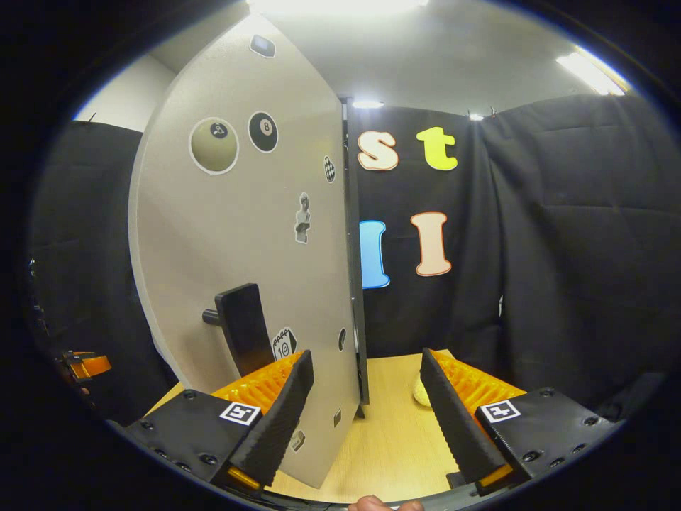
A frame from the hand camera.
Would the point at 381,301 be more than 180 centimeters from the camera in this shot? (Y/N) N
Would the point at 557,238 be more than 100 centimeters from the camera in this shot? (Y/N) N
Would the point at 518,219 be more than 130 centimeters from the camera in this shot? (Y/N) N
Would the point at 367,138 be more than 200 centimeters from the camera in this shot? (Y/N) N
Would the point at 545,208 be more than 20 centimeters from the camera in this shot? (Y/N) Y
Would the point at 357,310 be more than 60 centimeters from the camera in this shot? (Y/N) N
